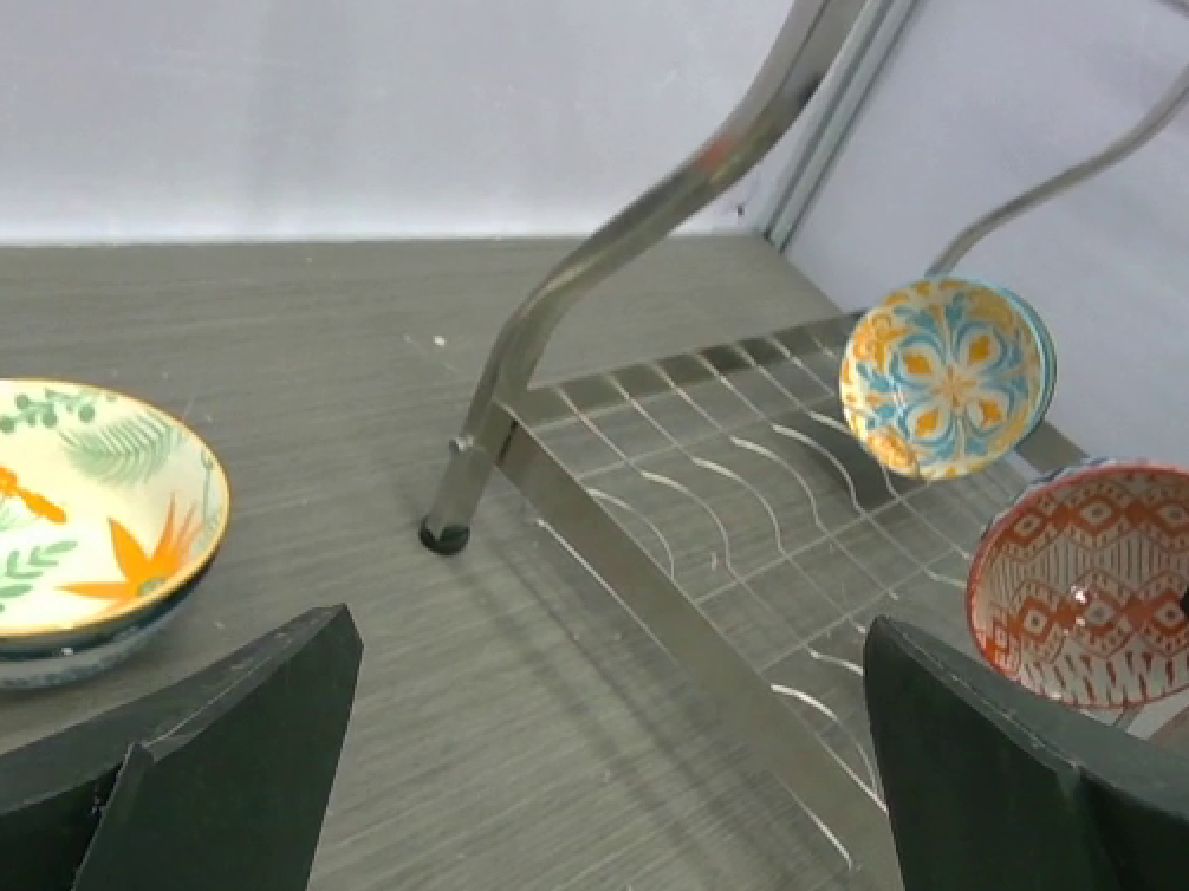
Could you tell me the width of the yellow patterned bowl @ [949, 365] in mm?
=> The yellow patterned bowl @ [949, 365]: about 122 millimetres.
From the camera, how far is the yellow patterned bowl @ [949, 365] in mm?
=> 589 millimetres or so.
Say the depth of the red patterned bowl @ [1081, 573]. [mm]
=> 395 millimetres.
